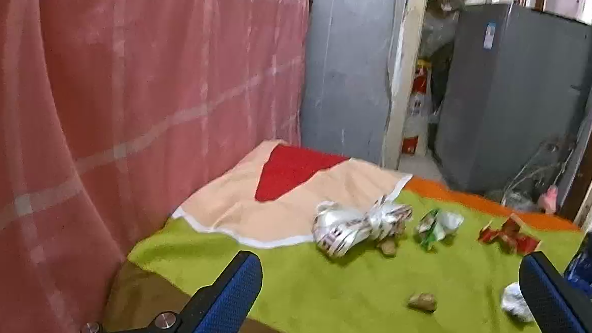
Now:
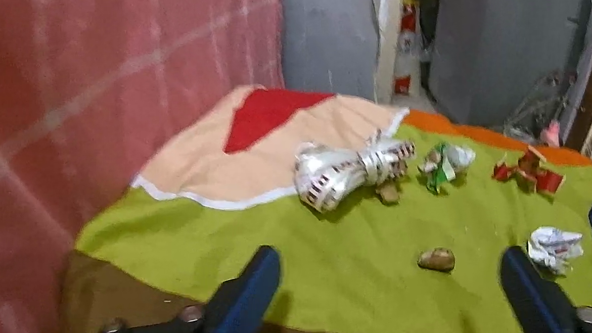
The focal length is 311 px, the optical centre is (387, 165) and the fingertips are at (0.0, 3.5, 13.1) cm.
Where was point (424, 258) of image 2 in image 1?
[412, 300]
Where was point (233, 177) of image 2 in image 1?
[262, 221]
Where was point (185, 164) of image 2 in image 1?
[221, 205]
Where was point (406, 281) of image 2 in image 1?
[396, 316]
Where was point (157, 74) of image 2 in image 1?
[202, 124]
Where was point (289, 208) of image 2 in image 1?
[307, 252]
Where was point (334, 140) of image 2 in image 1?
[346, 199]
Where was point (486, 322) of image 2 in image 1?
out of view
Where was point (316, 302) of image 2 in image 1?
[324, 323]
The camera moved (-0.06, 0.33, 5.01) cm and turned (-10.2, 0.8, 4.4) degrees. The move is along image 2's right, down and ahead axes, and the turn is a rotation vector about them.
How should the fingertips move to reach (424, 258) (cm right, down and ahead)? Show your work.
In image 1: (412, 300)
Lens distortion: too large to triangulate
Estimated depth ≈ 17.9 cm
Right of the camera ≈ 2.2 cm
Down from the camera ≈ 5.5 cm
From the fingertips = (right, down, depth) - fingertips = (2.2, 5.5, 17.9) - (0.0, 3.5, 13.1) = (2.2, 2.0, 4.8) cm
Would closing now pinch that exact spot? no
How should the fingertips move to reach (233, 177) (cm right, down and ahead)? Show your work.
In image 1: (262, 221)
Lens distortion: too large to triangulate
Estimated depth ≈ 18.2 cm
Right of the camera ≈ -9.8 cm
Down from the camera ≈ 0.7 cm
From the fingertips = (right, down, depth) - fingertips = (-9.8, 0.7, 18.2) - (0.0, 3.5, 13.1) = (-9.8, -2.8, 5.1) cm
Would closing now pinch that exact spot? no
